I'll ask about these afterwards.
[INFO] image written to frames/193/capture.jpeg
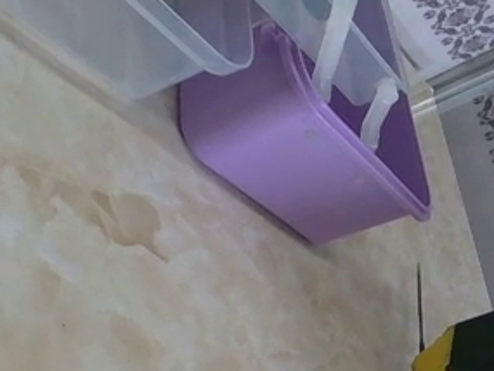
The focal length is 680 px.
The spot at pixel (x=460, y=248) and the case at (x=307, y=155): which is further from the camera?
the spot at pixel (x=460, y=248)
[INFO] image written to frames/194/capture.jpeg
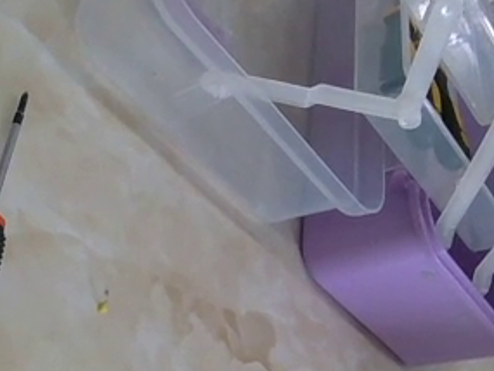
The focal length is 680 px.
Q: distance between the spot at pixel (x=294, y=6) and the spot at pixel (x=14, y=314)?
roughly 31.1 cm
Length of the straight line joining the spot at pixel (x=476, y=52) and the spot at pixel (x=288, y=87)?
roughly 6.7 cm
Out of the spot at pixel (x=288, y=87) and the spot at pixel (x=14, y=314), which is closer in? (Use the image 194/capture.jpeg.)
the spot at pixel (x=14, y=314)
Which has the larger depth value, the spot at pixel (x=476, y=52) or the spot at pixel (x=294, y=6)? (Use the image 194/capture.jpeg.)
the spot at pixel (x=294, y=6)
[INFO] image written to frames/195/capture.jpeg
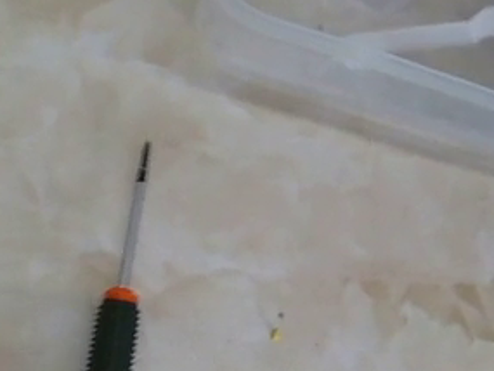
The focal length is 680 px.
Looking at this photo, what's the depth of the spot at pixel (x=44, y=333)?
roughly 20.3 cm
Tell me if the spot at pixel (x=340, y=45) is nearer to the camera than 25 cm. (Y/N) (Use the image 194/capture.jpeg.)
N
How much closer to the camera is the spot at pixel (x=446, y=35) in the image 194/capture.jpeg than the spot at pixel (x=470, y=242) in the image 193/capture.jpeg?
55.0 cm
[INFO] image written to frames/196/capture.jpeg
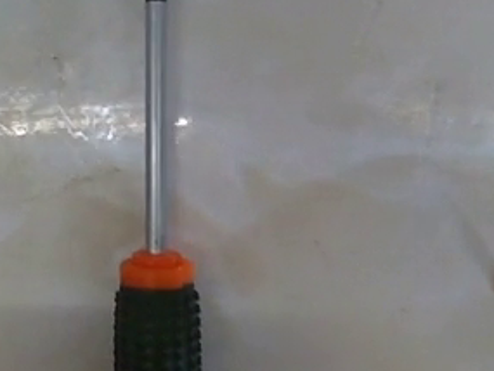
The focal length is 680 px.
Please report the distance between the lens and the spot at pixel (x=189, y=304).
roughly 9.7 cm
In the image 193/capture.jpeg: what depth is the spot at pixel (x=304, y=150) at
roughly 32.6 cm
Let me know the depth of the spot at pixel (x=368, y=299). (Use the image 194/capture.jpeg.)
roughly 35.9 cm
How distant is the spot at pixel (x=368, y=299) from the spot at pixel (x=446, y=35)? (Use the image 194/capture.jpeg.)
roughly 16.1 cm
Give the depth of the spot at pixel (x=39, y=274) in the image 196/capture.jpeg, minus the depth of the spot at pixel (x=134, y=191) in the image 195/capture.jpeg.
-11.8 cm
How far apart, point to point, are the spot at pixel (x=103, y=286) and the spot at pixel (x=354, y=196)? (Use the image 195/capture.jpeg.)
roughly 9.5 cm
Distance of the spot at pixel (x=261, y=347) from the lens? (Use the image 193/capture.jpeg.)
roughly 32.4 cm
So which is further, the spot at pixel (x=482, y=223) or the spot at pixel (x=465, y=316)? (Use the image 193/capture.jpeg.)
the spot at pixel (x=482, y=223)
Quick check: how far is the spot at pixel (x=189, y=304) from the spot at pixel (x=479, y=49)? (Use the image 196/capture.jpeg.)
roughly 5.5 cm
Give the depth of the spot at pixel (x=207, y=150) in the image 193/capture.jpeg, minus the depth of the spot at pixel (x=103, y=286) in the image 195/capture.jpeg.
11.9 cm
